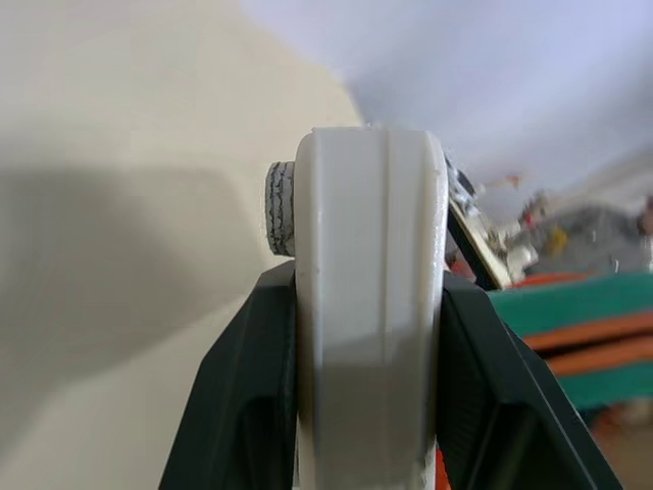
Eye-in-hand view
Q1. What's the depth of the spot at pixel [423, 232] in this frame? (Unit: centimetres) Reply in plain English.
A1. Maybe 7.1 cm.

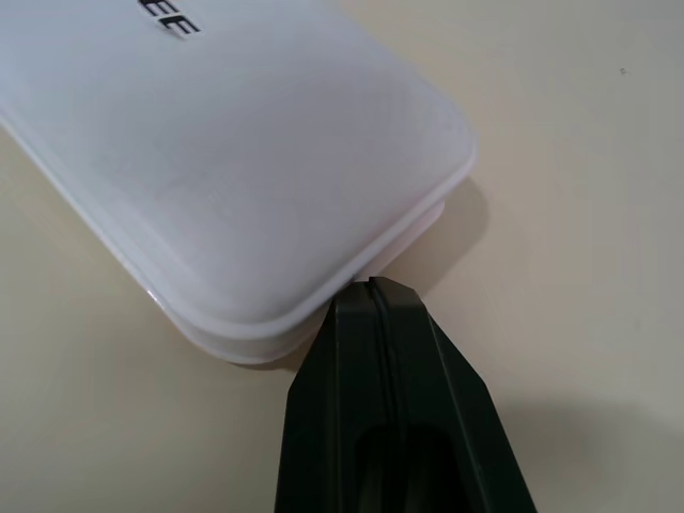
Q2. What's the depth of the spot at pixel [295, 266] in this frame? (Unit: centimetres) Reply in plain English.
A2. Maybe 8.0 cm.

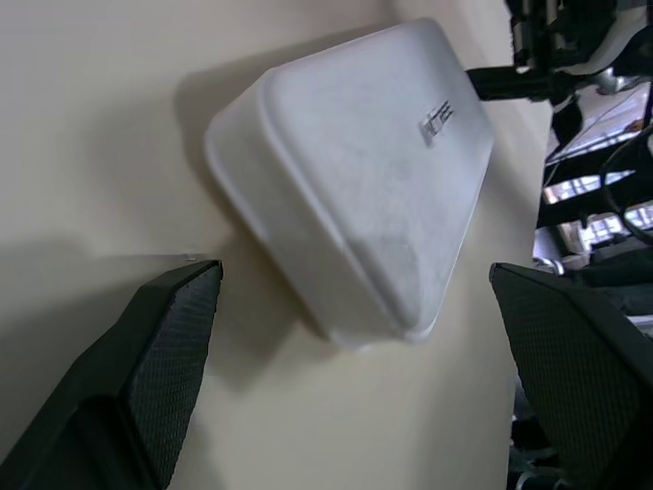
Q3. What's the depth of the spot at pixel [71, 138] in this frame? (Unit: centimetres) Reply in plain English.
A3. Maybe 8.6 cm.

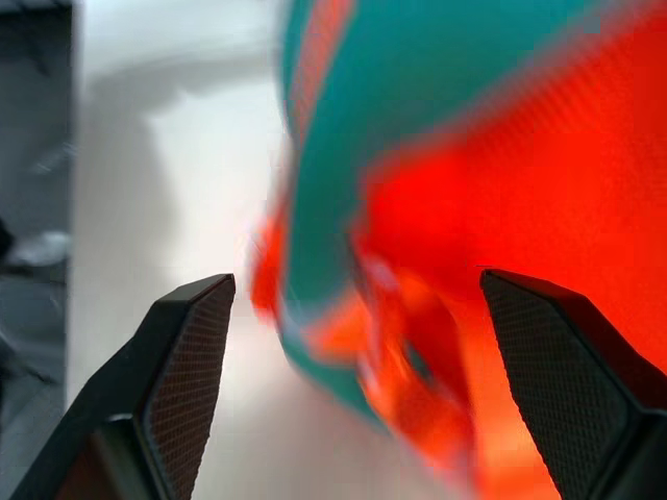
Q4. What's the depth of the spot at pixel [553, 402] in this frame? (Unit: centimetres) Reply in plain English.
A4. Maybe 7.3 cm.

